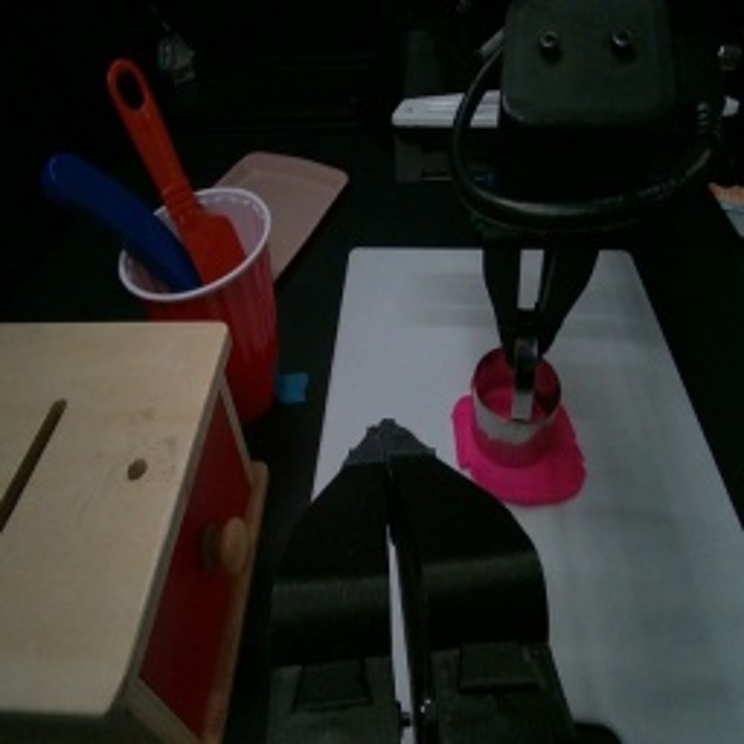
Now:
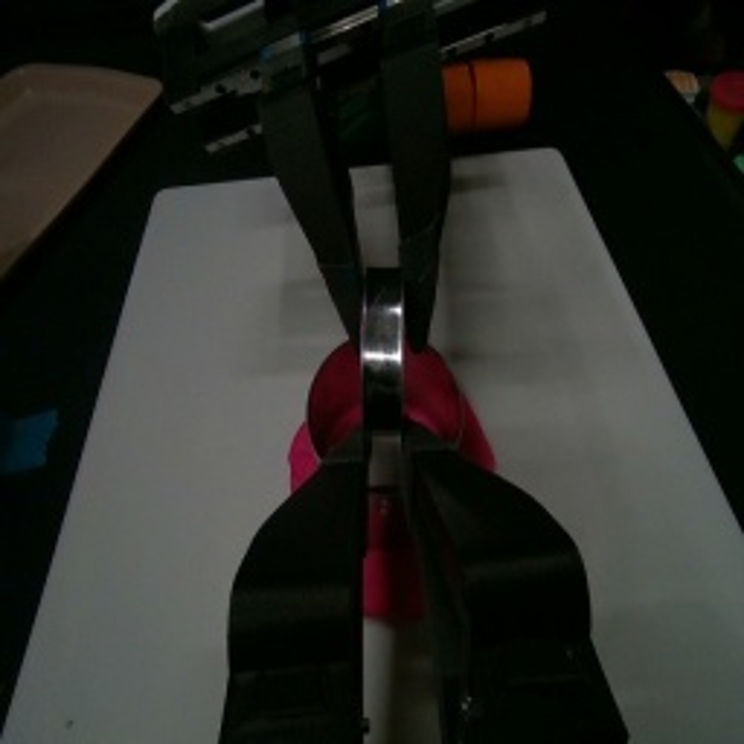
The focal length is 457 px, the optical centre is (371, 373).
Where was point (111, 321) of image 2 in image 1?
[333, 326]
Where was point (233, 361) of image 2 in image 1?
[412, 360]
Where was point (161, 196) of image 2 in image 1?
[355, 251]
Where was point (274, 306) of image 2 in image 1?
[435, 331]
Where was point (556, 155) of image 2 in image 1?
[628, 256]
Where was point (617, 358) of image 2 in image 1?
[660, 391]
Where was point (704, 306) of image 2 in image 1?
[726, 368]
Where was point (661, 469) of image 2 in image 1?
[682, 457]
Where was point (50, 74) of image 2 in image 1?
[270, 160]
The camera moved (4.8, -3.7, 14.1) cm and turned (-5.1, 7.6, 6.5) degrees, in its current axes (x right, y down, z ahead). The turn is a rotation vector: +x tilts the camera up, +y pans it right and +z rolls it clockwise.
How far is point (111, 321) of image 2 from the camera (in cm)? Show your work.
Same point in image 1: (333, 326)
Lens distortion: small, but non-square pixels can throw off triangulation
Estimated depth ≈ 24.1 cm
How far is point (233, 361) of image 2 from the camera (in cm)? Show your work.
Same point in image 1: (412, 360)
Lens distortion: small
Without the rotation = (412, 360) rotated by (5.1, -7.6, -6.5) degrees = (347, 318)
Parallax in x = 347 - 233 = 114 px
Pixels from centre = 347 - 371 = -24 px
Depth = (focal length · move right - pixels from centre · move ahead) / parallax = (457 · 4.8 - (-24) · 14.1) / 114 = (2193.6 - (-338.4)) / 114 = 2532 / 114 = 22.2 cm
